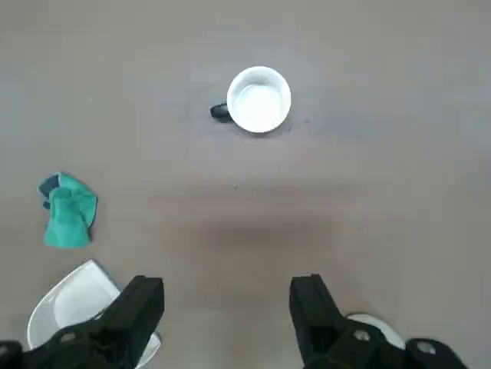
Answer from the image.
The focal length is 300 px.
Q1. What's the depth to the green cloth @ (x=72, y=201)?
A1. 52.5 cm.

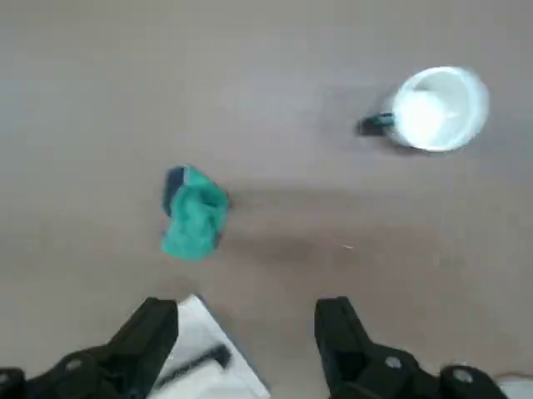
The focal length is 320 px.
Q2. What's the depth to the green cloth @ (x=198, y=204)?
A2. 45.9 cm.

